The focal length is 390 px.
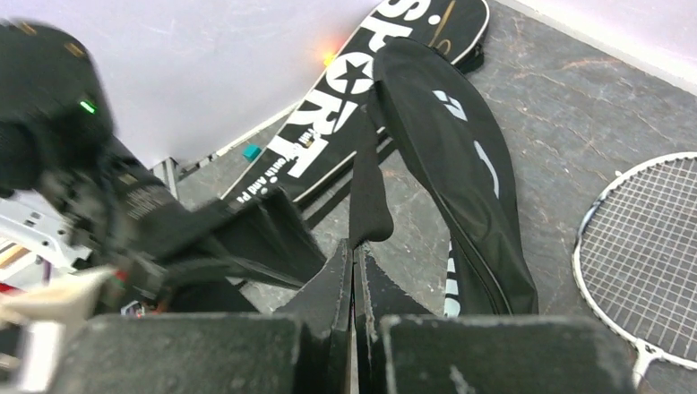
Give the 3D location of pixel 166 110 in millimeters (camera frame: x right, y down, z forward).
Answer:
(-344, -163, 739)

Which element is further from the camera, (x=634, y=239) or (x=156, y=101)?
(x=156, y=101)

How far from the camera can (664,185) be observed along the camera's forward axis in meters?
0.42

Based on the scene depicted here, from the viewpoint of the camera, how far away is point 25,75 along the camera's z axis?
178 mm

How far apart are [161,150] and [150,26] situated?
0.25 metres

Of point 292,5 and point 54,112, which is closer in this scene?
point 54,112

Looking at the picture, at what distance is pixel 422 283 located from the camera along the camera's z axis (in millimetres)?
462

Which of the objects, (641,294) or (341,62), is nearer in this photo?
(641,294)

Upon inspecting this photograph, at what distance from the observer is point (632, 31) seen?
538 mm

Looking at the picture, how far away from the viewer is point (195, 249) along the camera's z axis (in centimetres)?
19.7

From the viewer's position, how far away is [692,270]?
36.8cm

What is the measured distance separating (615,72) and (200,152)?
755mm

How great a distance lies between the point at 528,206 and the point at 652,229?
0.414ft

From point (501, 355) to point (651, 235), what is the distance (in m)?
0.48

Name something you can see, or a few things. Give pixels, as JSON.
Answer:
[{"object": "CROSSWAY bag", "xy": [454, 164]}]

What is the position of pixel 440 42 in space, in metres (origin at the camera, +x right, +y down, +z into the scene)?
(0.162, -0.272, 0.679)

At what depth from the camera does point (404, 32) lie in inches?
28.43

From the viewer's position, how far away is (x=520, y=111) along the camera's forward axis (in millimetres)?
556
